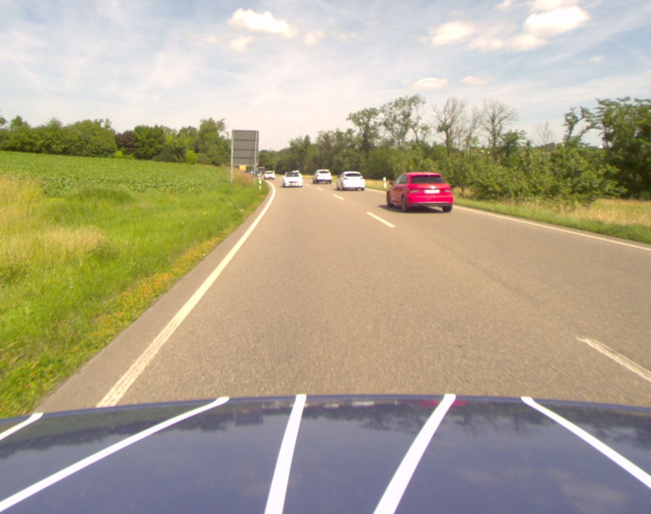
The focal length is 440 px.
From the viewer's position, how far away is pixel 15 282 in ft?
20.9

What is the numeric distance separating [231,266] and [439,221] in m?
8.03

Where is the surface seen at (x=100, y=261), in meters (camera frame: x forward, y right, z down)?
(7.65, -3.96, 0.06)

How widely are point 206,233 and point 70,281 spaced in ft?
14.1

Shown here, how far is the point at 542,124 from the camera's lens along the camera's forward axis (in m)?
76.7

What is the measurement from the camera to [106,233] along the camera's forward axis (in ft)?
37.6

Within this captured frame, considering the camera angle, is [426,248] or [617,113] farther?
[617,113]

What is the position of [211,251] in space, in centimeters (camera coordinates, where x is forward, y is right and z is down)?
(929, -242, -14)

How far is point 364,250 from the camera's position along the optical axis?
932 centimetres

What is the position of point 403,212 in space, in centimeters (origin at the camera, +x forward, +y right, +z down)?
(1620, 280, -169)

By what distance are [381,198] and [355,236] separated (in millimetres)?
15071

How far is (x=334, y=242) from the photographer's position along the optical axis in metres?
10.5

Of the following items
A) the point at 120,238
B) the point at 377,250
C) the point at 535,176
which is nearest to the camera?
the point at 377,250

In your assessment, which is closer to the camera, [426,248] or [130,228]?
[426,248]

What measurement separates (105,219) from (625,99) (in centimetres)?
7832

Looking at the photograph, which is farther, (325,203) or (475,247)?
(325,203)

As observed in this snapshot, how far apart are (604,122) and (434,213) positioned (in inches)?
2548

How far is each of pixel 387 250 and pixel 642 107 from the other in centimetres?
7579

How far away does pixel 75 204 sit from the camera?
15402 mm

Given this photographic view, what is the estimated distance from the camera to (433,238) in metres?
10.8

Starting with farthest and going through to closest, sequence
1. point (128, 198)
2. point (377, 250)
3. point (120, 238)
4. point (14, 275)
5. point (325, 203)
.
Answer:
point (325, 203) > point (128, 198) > point (120, 238) > point (377, 250) > point (14, 275)

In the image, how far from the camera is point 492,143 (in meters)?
77.5

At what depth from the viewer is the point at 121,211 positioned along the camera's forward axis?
50.7 ft
